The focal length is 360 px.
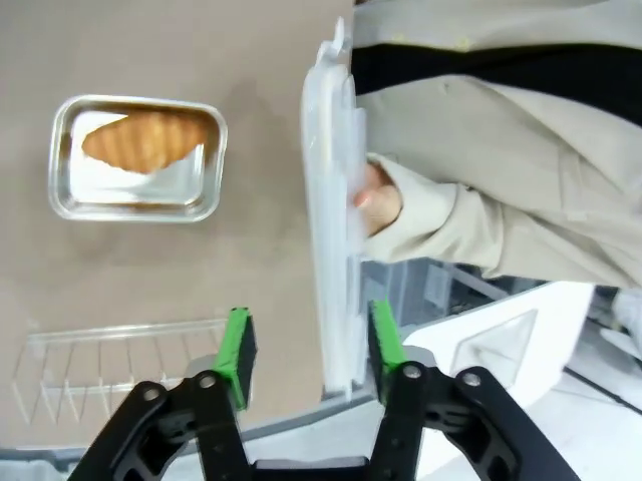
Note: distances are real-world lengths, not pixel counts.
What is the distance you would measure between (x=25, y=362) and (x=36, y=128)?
299 mm

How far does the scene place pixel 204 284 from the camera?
1.506 ft

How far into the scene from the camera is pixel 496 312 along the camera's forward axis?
836 mm

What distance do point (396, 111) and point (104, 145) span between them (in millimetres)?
360

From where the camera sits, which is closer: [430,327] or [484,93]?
[484,93]

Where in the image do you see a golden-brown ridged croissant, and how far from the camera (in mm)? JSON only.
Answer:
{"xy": [148, 138], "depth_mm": 336}

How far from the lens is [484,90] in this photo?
35.3cm

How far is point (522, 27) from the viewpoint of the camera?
284 millimetres

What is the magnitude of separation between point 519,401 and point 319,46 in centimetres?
132.4

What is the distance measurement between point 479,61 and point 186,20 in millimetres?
340

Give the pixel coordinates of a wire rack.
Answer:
(121, 372)

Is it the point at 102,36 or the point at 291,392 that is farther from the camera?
the point at 291,392

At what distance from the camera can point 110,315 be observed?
405 mm

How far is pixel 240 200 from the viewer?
454 mm

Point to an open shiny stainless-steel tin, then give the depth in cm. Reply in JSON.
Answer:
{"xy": [136, 156], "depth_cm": 34.0}

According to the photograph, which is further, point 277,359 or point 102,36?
point 277,359

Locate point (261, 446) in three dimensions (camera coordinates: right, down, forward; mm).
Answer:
(-291, 966, 1590)

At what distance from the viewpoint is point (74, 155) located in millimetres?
337

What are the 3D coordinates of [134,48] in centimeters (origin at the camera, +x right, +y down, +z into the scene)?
(-21.3, -22.9, 33.5)

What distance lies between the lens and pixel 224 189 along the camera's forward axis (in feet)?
1.44
